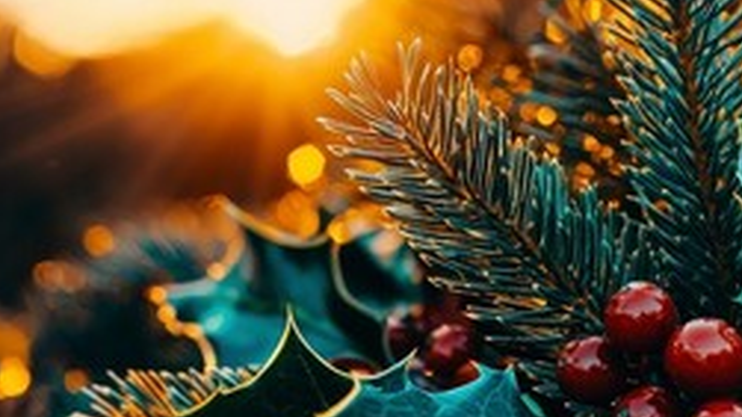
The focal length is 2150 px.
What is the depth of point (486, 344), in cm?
28.5
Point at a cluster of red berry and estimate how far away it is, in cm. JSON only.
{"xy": [705, 388], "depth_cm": 25.1}
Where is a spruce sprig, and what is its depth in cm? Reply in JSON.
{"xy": [486, 208], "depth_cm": 27.0}
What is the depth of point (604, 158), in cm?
30.5
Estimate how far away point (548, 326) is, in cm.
27.1
